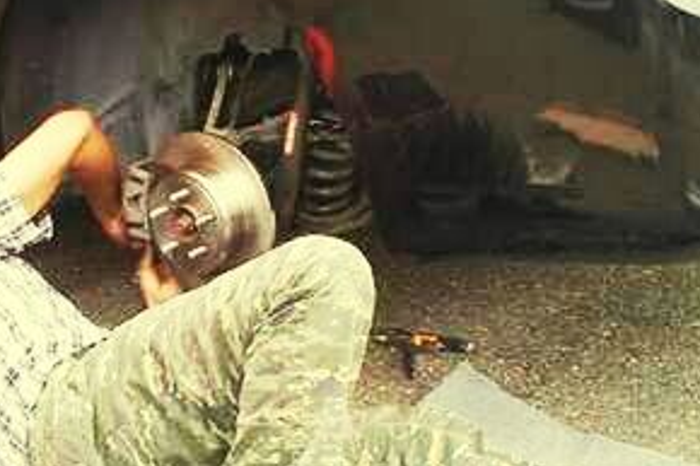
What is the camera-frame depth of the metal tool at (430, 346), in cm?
366.8
